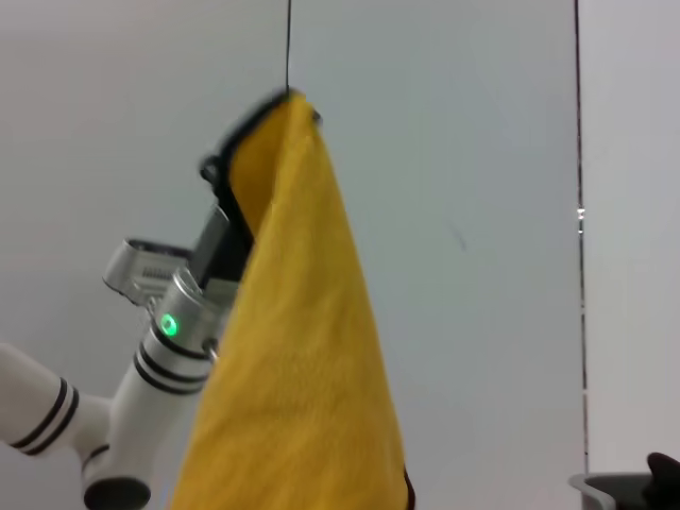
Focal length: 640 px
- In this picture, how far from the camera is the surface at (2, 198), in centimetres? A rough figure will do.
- 76 cm
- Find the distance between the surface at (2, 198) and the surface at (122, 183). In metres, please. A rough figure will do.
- 0.13 m
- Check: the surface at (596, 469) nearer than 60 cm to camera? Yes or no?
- No
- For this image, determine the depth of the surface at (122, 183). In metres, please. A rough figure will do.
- 0.78 m
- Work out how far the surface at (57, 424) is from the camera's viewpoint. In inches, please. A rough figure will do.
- 19 in
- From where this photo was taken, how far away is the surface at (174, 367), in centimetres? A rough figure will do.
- 48 cm
